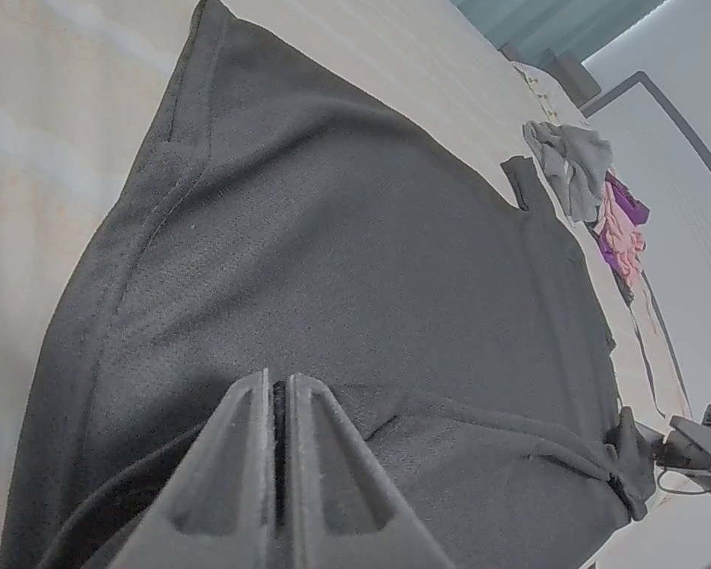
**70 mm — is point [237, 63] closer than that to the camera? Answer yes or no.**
no

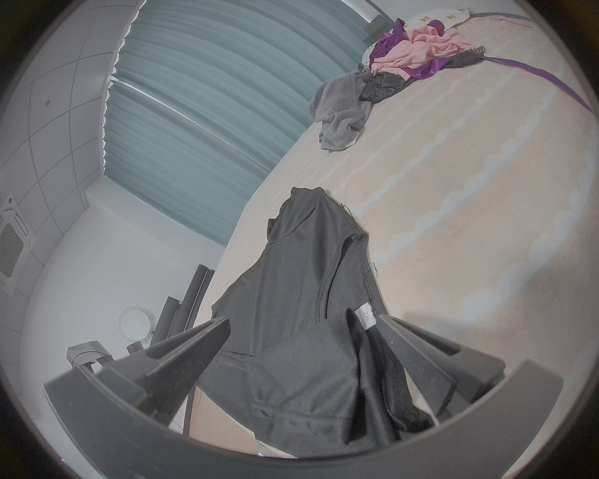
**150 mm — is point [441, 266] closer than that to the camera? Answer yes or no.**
yes

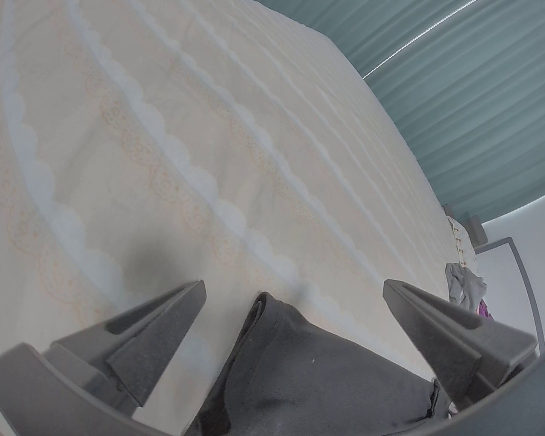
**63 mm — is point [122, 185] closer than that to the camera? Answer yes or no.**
no

